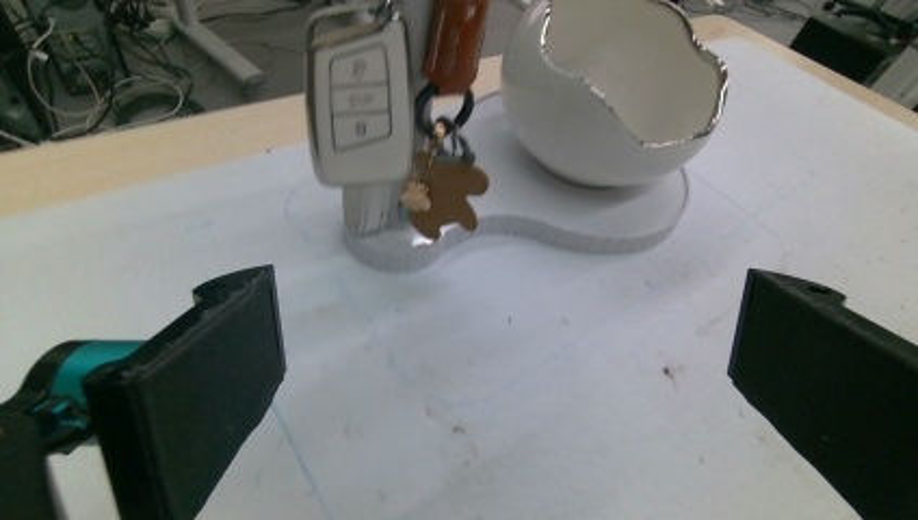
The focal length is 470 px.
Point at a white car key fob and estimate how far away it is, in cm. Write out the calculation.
Location: (358, 83)
Edge pixels: (308, 99), (410, 90)
Size in the image = √((410 − 308)² + (99 − 90)²) = 102 px
Real size ≈ 3.7 cm
Distance = focal length × real size ÷ size in the image = 470 × 3.7 ÷ 102 = 17.0 cm
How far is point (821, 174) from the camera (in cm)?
39.9
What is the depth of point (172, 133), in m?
0.32
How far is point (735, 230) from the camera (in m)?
0.32
